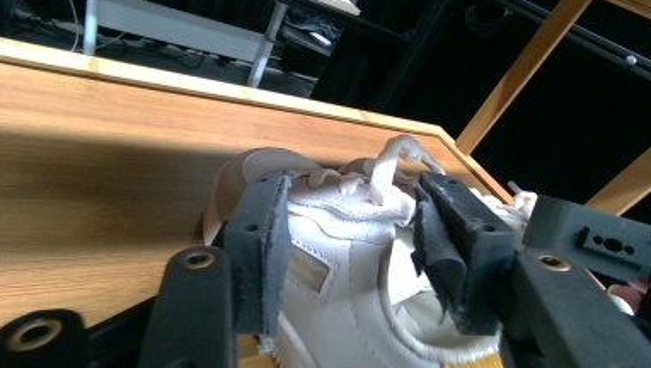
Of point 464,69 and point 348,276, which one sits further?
point 464,69

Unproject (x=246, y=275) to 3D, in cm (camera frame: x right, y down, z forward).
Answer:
(-1.6, 1.9, 7.6)

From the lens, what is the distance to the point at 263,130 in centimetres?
26.6

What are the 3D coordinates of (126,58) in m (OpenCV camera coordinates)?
(-0.948, -0.598, 1.744)

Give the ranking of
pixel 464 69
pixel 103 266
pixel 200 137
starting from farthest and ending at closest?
pixel 464 69
pixel 200 137
pixel 103 266

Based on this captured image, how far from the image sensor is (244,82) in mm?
2086

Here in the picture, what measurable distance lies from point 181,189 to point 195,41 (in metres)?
1.670

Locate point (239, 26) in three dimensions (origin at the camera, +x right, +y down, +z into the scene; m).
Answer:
(-0.401, -0.735, 1.712)

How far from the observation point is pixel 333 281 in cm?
11.5

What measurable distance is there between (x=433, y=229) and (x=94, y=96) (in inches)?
8.24

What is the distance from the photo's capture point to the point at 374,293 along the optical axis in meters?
0.110

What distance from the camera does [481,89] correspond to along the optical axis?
49.83 inches

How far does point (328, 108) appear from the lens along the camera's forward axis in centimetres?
33.6

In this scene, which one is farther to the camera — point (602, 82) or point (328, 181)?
point (602, 82)

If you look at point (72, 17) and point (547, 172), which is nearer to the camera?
point (547, 172)

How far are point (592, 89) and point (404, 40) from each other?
648 mm

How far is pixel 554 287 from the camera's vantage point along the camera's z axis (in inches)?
2.42

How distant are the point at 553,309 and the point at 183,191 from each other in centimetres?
16.9

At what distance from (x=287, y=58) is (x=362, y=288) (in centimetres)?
229.2

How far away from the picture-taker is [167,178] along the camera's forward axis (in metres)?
0.188

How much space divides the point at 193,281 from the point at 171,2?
183.6cm

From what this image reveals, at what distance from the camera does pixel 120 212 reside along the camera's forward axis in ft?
0.525

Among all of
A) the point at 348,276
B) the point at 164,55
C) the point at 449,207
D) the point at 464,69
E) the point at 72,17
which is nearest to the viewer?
the point at 449,207
